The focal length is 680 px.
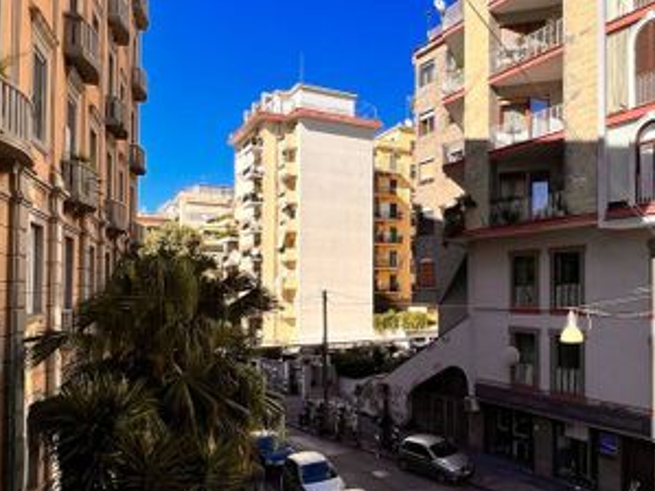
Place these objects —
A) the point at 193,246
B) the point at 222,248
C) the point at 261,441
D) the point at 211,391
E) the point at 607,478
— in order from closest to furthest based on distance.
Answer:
1. the point at 211,391
2. the point at 193,246
3. the point at 607,478
4. the point at 261,441
5. the point at 222,248

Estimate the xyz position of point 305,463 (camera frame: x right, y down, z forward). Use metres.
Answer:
(-0.62, 7.26, 22.48)

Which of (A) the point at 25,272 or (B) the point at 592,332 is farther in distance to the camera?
(B) the point at 592,332

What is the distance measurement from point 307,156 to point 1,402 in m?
49.8

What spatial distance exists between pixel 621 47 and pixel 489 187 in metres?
7.56

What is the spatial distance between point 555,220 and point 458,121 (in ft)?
36.9

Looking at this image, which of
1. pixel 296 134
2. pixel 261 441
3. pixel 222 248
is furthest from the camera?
pixel 222 248

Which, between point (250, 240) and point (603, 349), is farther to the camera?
point (250, 240)

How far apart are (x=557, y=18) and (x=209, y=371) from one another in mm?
20245

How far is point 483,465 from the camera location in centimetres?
2558

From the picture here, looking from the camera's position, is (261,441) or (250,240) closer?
(261,441)

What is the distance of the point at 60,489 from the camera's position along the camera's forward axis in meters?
10.1

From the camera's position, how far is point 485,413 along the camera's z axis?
27.7 metres

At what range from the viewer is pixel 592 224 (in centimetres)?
2133

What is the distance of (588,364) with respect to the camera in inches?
855

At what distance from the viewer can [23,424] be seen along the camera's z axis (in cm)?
1296

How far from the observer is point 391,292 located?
215 feet

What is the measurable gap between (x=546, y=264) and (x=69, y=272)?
51.3 feet

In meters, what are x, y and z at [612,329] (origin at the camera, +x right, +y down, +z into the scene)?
(9.29, 2.74, 20.95)

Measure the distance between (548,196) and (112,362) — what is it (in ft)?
56.3

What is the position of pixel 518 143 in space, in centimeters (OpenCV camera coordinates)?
(715, -375, 2473)

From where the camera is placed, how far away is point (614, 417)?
66.5 ft

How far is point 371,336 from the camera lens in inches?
2342
